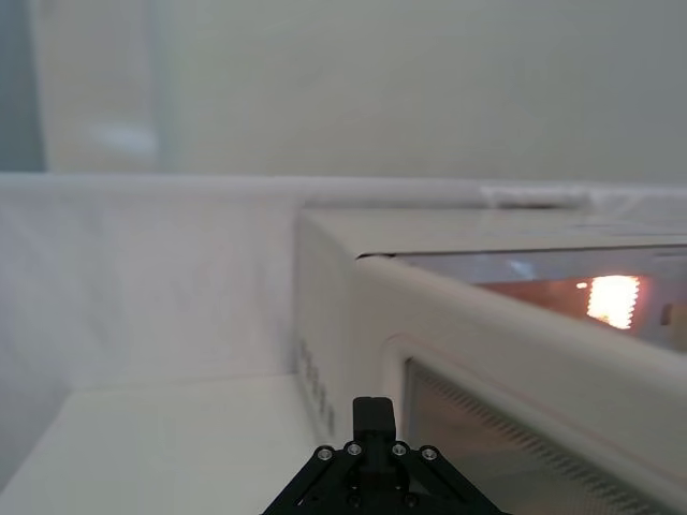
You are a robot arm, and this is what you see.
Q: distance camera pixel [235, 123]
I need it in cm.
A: about 62.2 cm
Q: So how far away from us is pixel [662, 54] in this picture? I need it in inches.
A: about 32.2 in
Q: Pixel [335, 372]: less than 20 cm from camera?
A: no
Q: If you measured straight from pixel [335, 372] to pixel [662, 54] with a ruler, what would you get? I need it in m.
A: about 0.903 m
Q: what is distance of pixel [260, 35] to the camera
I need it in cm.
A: about 60.1 cm
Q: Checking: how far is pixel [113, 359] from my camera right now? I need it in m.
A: about 0.575 m
